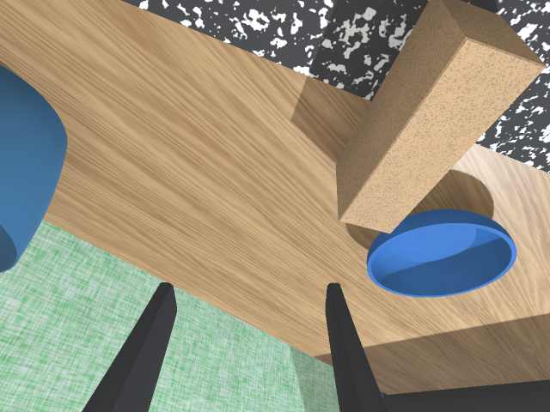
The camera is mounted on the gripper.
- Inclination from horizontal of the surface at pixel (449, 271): 45°
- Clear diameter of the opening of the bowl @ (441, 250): 122 millimetres
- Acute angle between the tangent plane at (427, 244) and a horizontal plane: 0°
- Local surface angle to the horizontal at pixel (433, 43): 90°
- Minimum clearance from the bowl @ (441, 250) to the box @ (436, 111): 35 millimetres
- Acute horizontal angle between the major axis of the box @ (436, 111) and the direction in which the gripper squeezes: 74°
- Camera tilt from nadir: 49°
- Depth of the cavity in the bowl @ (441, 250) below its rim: 30 millimetres
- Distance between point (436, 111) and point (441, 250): 221 millimetres
